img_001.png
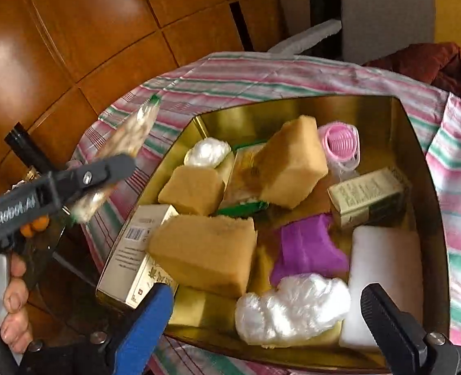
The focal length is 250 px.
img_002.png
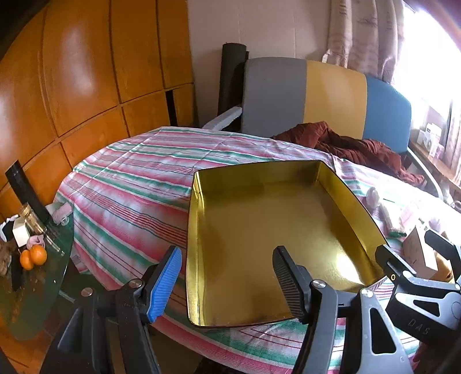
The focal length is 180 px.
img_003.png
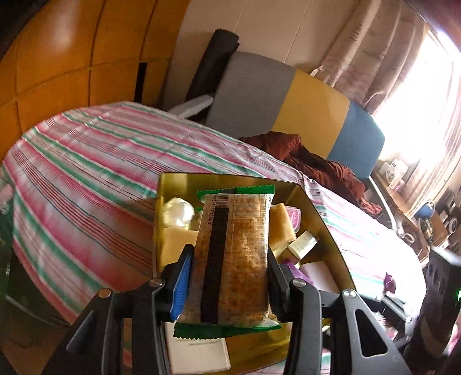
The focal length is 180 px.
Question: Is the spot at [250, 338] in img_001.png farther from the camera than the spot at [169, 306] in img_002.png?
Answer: no

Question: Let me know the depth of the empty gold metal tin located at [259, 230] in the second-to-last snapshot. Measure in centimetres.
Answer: 28.2 cm

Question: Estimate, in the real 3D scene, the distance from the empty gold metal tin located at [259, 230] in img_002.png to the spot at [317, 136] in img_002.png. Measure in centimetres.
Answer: 49.8 cm

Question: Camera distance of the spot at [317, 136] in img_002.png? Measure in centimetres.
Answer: 56.9 cm

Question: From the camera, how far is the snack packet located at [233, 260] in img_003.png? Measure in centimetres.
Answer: 9.7 cm

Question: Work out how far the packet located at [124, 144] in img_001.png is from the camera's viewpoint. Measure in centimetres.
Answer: 15.8 cm

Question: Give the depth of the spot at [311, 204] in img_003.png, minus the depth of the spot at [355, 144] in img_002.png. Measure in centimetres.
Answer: -20.3 cm

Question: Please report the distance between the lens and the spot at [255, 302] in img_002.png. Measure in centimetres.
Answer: 19.4 cm

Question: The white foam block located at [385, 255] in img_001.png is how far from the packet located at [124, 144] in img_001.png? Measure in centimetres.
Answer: 19.9 cm

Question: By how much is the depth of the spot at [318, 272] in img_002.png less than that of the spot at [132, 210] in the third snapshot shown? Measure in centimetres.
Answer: 4.0 cm

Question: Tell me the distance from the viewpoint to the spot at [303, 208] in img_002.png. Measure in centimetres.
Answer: 31.0 cm

